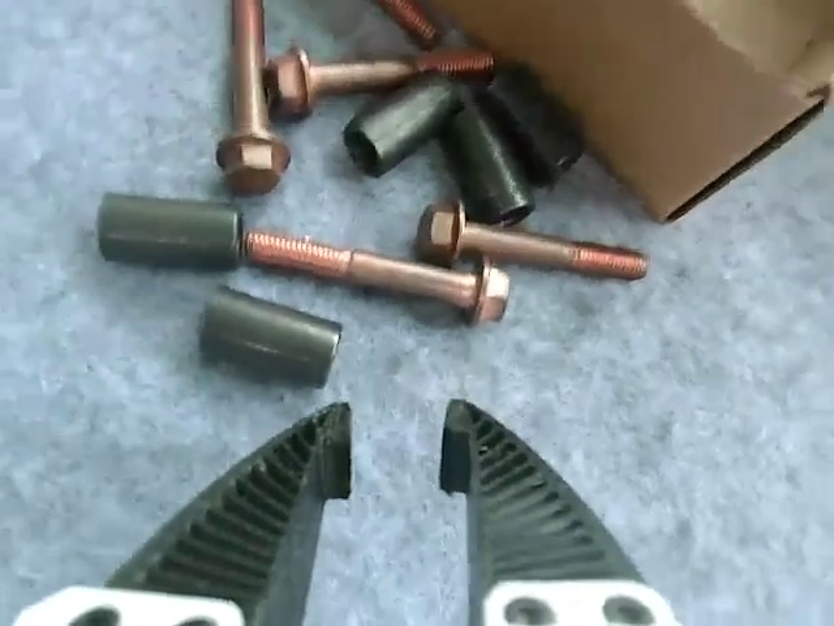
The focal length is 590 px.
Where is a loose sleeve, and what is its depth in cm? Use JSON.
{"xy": [266, 337], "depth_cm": 14.5}
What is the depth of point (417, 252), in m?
0.175
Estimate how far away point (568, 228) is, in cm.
19.1
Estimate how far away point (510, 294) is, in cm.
17.9
